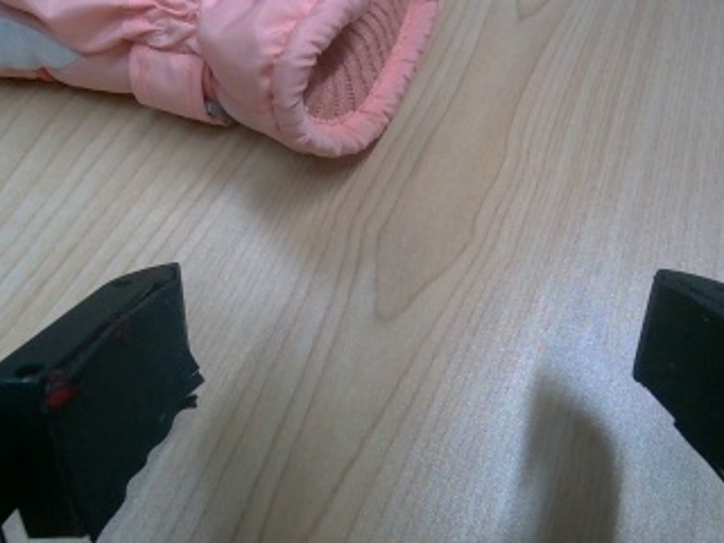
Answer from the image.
the spot at (x=702, y=73) z-depth: 0.159 metres.
the spot at (x=688, y=222) vs the spot at (x=541, y=372) depth delta: 0.020 metres.
estimated 3D distance, the pink-and-grey glove at (x=340, y=80) to the spot at (x=688, y=222): 0.101 metres.
extra depth of the spot at (x=259, y=150) over the spot at (x=272, y=476): 0.043 metres.
